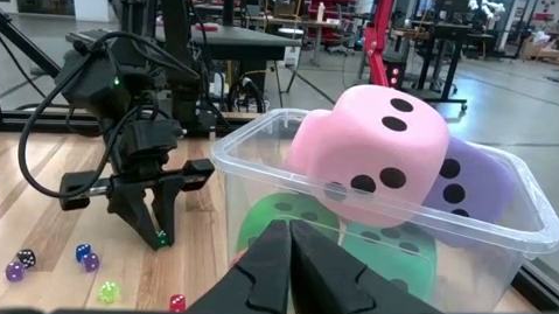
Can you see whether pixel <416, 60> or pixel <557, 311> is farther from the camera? pixel <416, 60>
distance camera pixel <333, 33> roughly 5.25m
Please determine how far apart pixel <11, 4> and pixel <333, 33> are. roughly 4.30m
